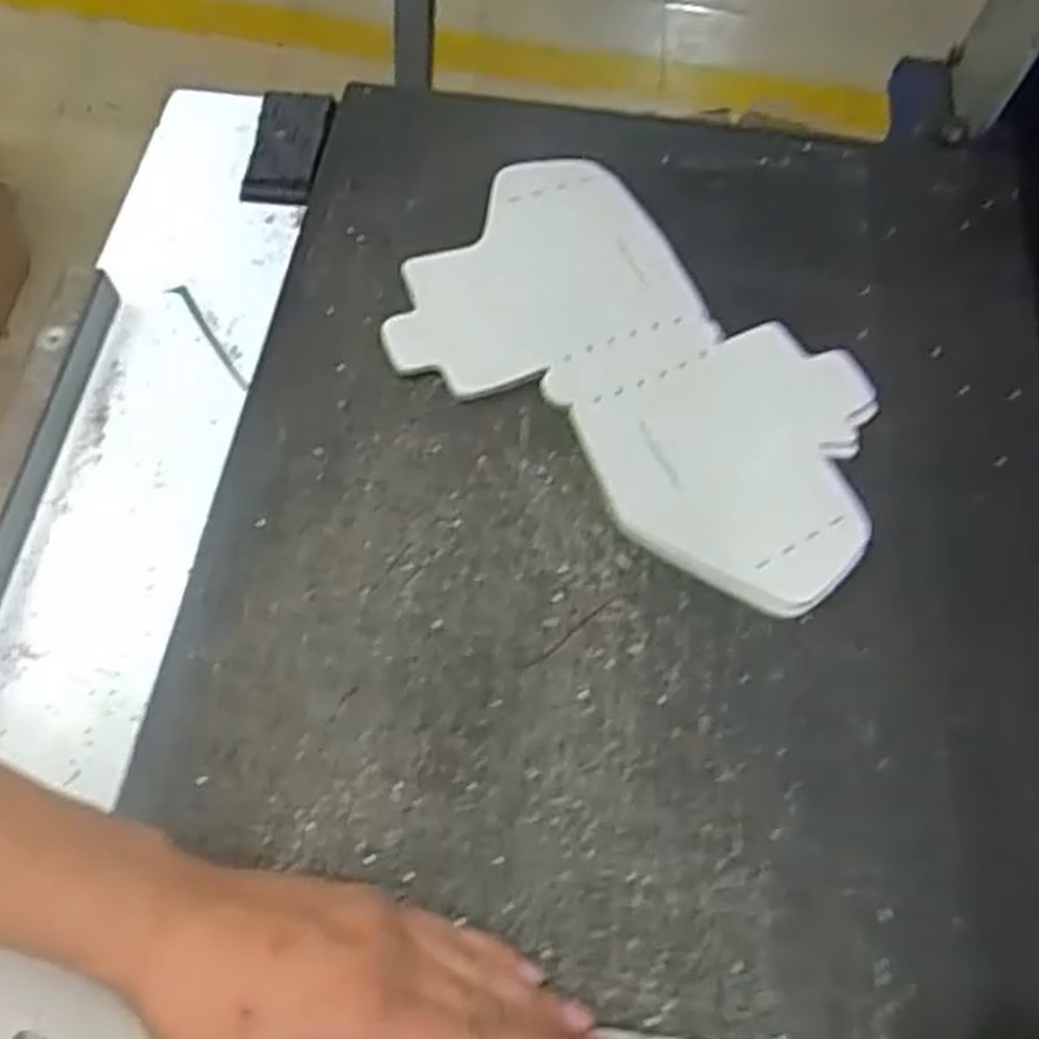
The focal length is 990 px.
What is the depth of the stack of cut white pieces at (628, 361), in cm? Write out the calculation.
Opposite edges: (408, 259), (849, 575)
Physical size ≈ 27.9 cm
Apparent size = √((849 - 408)² + (575 - 259)²) = 543 px
Depth = focal length × physical size / apparent size = 990 × 27.9 / 543 = 50.9 cm
